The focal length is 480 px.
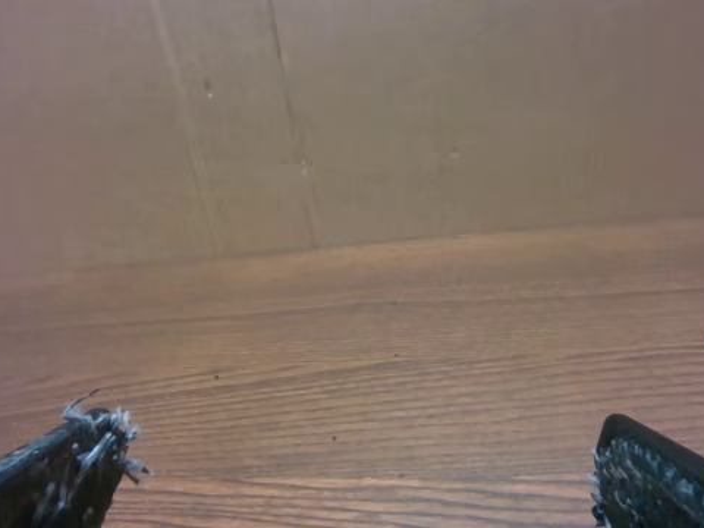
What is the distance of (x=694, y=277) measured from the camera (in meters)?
0.444

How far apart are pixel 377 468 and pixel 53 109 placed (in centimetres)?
61.8

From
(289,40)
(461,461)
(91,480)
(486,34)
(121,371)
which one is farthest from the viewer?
(289,40)

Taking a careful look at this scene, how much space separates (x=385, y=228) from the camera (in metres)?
0.635

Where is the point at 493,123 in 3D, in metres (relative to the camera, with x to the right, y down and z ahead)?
(0.168, -0.166, 0.556)

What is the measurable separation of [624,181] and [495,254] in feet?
0.602

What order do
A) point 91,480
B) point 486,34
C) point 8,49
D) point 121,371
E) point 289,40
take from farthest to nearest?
point 8,49
point 289,40
point 486,34
point 121,371
point 91,480

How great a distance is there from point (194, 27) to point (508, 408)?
532 millimetres

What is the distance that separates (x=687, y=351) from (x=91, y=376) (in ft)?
1.722

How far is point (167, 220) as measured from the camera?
0.679 m

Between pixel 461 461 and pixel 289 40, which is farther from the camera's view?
pixel 289 40

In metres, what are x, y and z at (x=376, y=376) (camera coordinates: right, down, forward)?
(0.020, 0.093, 0.395)

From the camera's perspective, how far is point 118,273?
2.278 feet

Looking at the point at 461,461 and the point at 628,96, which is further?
the point at 628,96

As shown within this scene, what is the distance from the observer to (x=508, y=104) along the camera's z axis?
0.545 m

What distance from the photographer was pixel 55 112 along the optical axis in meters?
0.632

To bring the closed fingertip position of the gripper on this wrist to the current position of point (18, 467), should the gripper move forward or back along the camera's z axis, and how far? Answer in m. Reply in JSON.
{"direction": "back", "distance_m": 0.025}

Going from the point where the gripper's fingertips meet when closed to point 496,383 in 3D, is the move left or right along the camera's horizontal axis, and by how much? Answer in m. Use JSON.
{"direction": "right", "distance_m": 0.109}

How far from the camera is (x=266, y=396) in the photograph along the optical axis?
396mm

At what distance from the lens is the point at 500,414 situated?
0.335 meters

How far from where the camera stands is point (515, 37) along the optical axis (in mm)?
513

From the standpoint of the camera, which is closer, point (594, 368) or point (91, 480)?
point (91, 480)

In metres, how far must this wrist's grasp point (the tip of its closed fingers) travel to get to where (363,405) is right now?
0.282

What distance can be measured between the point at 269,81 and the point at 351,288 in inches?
10.56

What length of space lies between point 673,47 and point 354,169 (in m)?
0.377

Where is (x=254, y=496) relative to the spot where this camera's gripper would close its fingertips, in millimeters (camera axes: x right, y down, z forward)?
(-66, 116, 214)

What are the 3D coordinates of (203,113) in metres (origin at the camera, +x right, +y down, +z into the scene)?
(-0.187, -0.190, 0.603)
